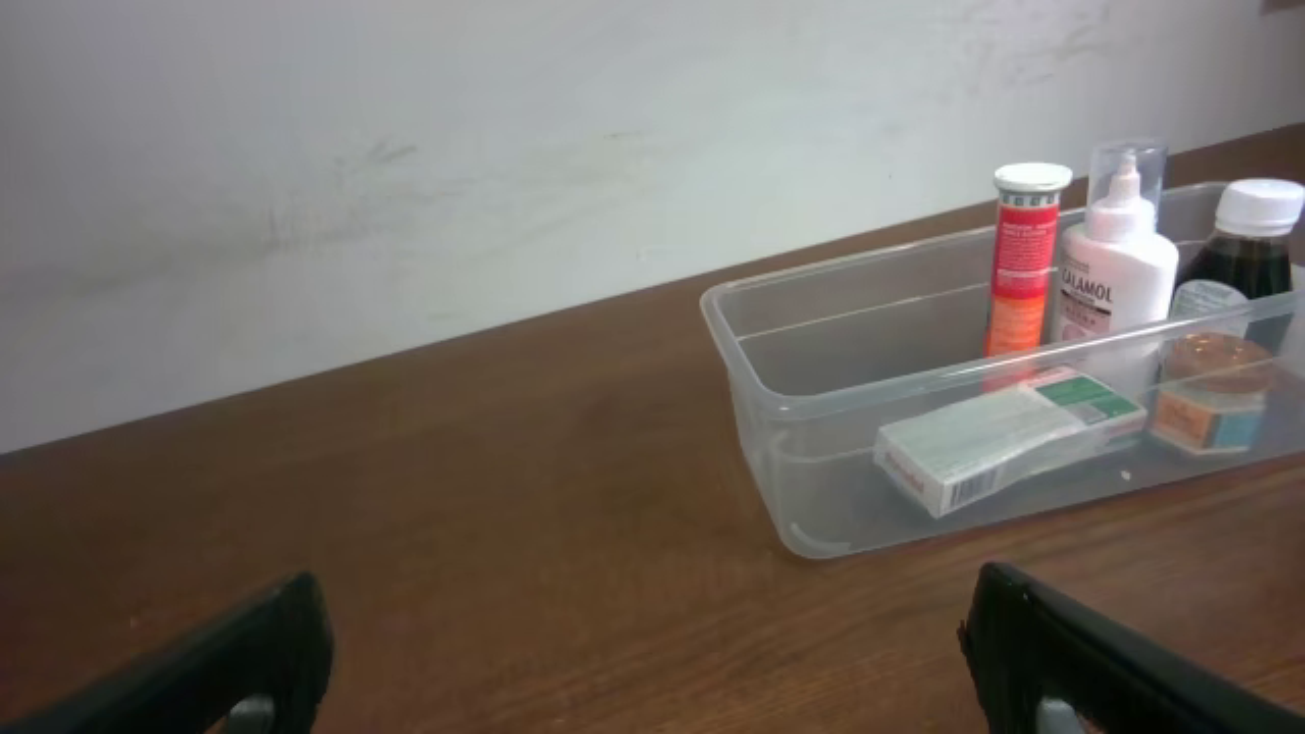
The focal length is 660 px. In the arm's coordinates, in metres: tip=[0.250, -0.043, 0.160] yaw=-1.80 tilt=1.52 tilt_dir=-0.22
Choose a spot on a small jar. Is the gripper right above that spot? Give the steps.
Small jar: pixel (1216, 386)
Spot straight below the gripper: below the image
Gap right in the image ≈ 0.241 m
Gap up in the image ≈ 0.192 m
Image right, in the arm's axes = (cos(yaw), sin(yaw)) = (cos(-1.80), sin(-1.80)) = (-0.227, -0.974)
Image up, in the arm's axes = (-sin(yaw), cos(yaw)) = (0.974, -0.227)
Move = gap right × image right + gap up × image up = 0.241 × (-0.227, -0.974) + 0.192 × (0.974, -0.227) = (0.132, -0.278) m
Target = tip + move = (0.250, -0.043) + (0.132, -0.278) = (0.382, -0.321) m
Length of the move = √(0.132² + (-0.278)²) = 0.308 m
Lined up (within 0.02 m)? 0.308 ≥ 0.02, so no
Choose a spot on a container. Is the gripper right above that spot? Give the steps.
Container: pixel (849, 333)
Spot straight below the gripper: below the image
Gap right in the image ≈ 0.097 m
Gap up in the image ≈ 0.291 m
Image right, in the arm's axes = (cos(yaw), sin(yaw)) = (cos(-1.80), sin(-1.80)) = (-0.227, -0.974)
Image up, in the arm's axes = (-sin(yaw), cos(yaw)) = (0.974, -0.227)
Move = gap right × image right + gap up × image up = 0.097 × (-0.227, -0.974) + 0.291 × (0.974, -0.227) = (0.261, -0.161) m
Target = tip + move = (0.250, -0.043) + (0.261, -0.161) = (0.511, -0.204) m
Length of the move = √(0.261² + (-0.161)²) = 0.307 m
Lined up (within 0.02 m)? 0.307 ≥ 0.02, so no
